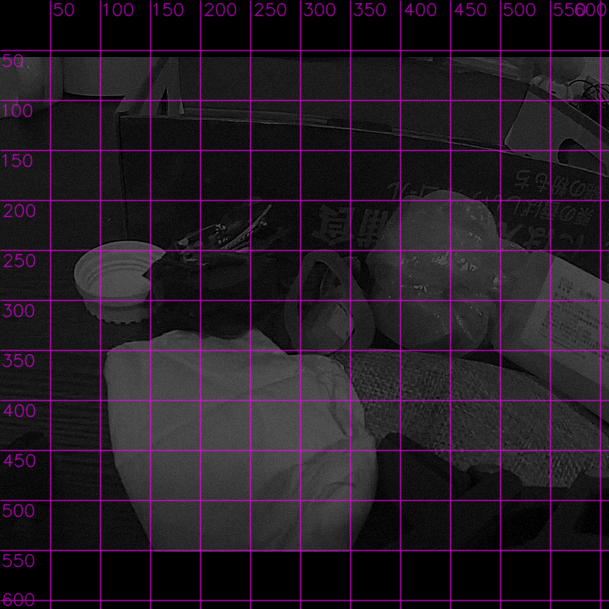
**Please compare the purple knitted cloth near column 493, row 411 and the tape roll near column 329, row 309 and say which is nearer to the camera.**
The purple knitted cloth

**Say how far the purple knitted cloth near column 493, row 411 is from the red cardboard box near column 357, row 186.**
11.3 cm

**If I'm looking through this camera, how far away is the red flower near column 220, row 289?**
16.8 cm

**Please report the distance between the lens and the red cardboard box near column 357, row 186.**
21.6 cm

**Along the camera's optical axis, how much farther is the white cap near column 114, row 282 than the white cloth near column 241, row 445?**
5.5 cm

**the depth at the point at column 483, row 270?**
16.8 cm

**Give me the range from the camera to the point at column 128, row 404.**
14.9 cm

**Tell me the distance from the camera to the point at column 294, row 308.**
17.7 cm

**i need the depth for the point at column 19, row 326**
18.6 cm

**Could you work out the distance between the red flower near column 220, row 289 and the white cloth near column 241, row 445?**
5.6 cm

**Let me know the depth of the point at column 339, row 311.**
17.9 cm

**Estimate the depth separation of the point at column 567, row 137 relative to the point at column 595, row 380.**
21.4 cm

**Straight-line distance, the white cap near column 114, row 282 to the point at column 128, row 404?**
6.2 cm

